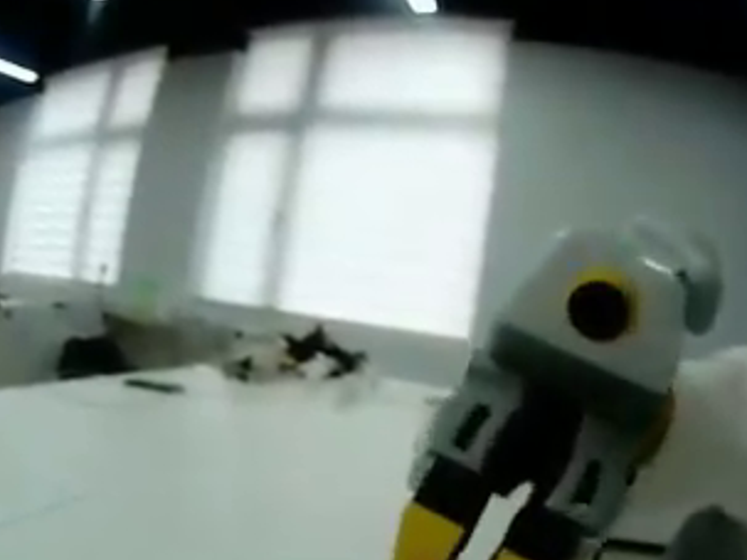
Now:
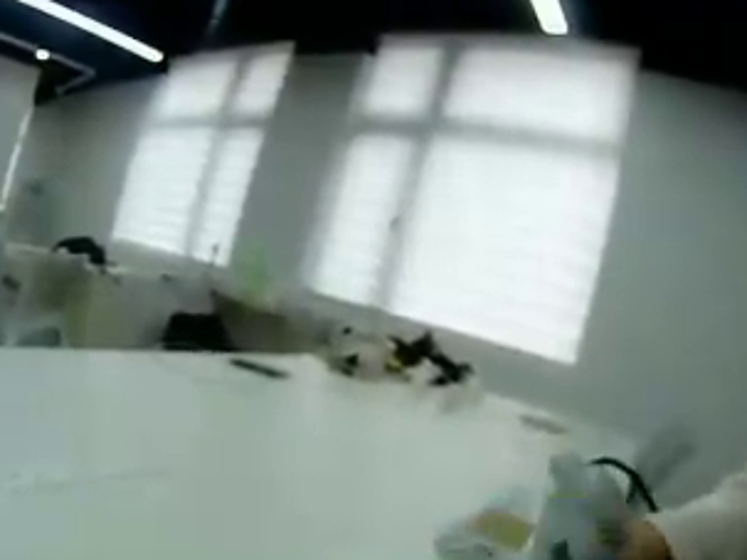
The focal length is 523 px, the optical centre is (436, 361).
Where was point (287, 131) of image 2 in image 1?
[164, 138]
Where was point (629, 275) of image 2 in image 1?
[517, 244]
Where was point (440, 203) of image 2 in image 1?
[320, 194]
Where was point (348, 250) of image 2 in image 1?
[234, 252]
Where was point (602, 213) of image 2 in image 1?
[484, 186]
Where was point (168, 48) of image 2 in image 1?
[43, 66]
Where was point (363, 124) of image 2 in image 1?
[238, 123]
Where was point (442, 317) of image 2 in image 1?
[332, 308]
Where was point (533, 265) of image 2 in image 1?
[419, 245]
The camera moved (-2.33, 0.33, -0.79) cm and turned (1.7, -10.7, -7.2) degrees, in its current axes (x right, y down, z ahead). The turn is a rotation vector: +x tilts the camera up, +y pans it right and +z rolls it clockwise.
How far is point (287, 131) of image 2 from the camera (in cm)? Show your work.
Same point in image 1: (164, 138)
Lens distortion: too large to triangulate
Depth by eye ≈ 289.1 cm
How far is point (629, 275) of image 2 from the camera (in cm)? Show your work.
Same point in image 1: (517, 244)
Lens distortion: too large to triangulate
Depth by eye ≈ 227.4 cm
